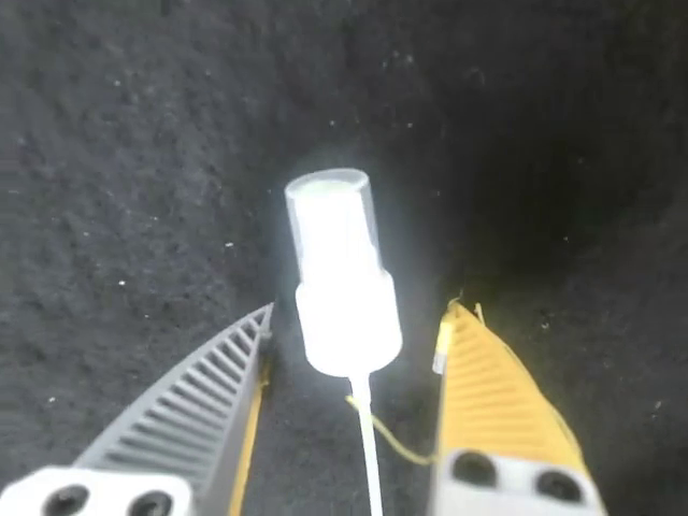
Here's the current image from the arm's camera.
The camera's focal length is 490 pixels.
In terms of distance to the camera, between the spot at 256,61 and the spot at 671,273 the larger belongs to the spot at 671,273.
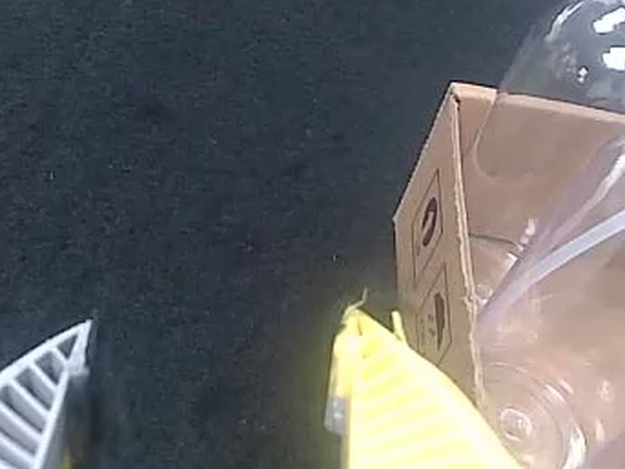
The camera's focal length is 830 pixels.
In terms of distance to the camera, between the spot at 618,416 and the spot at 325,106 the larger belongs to the spot at 325,106.
